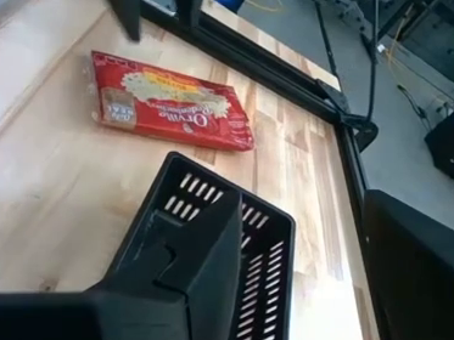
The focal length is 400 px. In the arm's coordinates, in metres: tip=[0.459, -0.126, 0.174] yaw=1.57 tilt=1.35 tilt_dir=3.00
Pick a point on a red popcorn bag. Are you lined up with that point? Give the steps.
Red popcorn bag: at (163, 105)
Going straight down, the gripper lands: below the picture
Gap right in the picture ≈ -0.041 m
Gap up in the picture ≈ 0.257 m
Picture right, in the arm's axes = (cos(yaw), sin(yaw)) = (cos(1.57), sin(1.57)) = (0.001, 1.000)
Picture up, in the arm's axes = (-sin(yaw), cos(yaw)) = (-1.000, 0.001)
Move = gap right * picture right + gap up * picture up = -0.041 * (0.001, 1.000) + 0.257 * (-1.000, 0.001) = (-0.257, -0.041) m
Goal = tip + move = (0.459, -0.126) + (-0.257, -0.041) = (0.202, -0.167) m
Distance to move = sqrt((-0.257)^2 + (-0.041)^2) = 0.260 m
Lined up (within 0.02 m)? 0.260 >= 0.02, so no
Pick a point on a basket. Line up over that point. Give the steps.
Basket: at (188, 186)
Going straight down, the gripper lands: below the picture
Gap right in the picture ≈ -0.001 m
Gap up in the picture ≈ 0.148 m
Picture right, in the arm's axes = (cos(yaw), sin(yaw)) = (cos(1.57), sin(1.57)) = (0.001, 1.000)
Picture up, in the arm's axes = (-sin(yaw), cos(yaw)) = (-1.000, 0.001)
Move = gap right * picture right + gap up * picture up = -0.001 * (0.001, 1.000) + 0.148 * (-1.000, 0.001) = (-0.148, -0.001) m
Goal = tip + move = (0.459, -0.126) + (-0.148, -0.001) = (0.311, -0.127) m
Distance to move = sqrt((-0.148)^2 + (-0.001)^2) = 0.148 m
Lined up to begin with (within 0.02 m)? 0.148 >= 0.02, so no
